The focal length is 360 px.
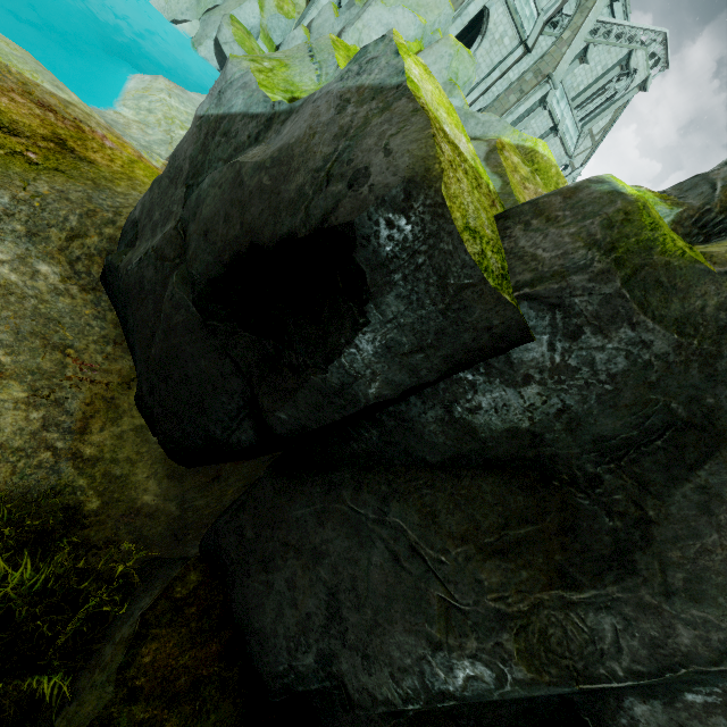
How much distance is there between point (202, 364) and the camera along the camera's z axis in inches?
135

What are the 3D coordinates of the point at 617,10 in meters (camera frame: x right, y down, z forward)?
(18.10, -25.15, 25.92)

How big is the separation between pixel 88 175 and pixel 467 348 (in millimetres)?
6788

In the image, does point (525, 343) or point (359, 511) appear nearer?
point (525, 343)

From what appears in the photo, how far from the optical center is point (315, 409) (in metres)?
2.74

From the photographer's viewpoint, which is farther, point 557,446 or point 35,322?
point 35,322

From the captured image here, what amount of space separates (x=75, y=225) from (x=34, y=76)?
3877mm

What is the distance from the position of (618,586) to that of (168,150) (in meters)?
16.1

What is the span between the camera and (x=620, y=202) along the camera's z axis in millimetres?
1977

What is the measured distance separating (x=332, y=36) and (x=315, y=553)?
17.8 feet

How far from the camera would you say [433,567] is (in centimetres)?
243

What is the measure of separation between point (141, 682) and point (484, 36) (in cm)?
3096

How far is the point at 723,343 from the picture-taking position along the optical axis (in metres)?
1.82

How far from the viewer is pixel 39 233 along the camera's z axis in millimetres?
4910

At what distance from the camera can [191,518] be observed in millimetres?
4457

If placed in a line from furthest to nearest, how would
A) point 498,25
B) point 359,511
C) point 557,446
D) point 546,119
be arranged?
point 546,119 → point 498,25 → point 359,511 → point 557,446

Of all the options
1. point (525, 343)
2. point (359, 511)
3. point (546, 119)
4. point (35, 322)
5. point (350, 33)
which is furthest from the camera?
point (546, 119)

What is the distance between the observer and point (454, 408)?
251cm

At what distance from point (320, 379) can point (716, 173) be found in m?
3.08

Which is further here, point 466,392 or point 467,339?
point 466,392

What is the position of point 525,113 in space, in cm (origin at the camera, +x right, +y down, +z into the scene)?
(1227, -1898, 2755)

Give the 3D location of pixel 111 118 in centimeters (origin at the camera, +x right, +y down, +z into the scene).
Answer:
(-849, -826, 1227)

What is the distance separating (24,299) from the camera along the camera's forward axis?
4551mm
